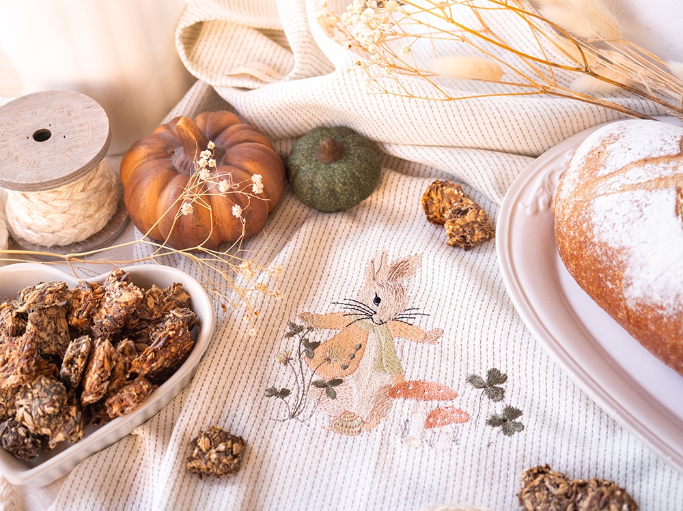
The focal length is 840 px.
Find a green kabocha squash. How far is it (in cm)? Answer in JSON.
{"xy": [332, 168], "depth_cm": 45.0}
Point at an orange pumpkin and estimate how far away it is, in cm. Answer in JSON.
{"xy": [177, 170], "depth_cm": 44.3}
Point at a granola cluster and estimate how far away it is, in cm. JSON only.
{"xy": [456, 215], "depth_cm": 44.2}
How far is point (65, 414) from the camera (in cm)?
35.1
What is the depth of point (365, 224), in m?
0.460
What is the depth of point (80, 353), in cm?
36.0
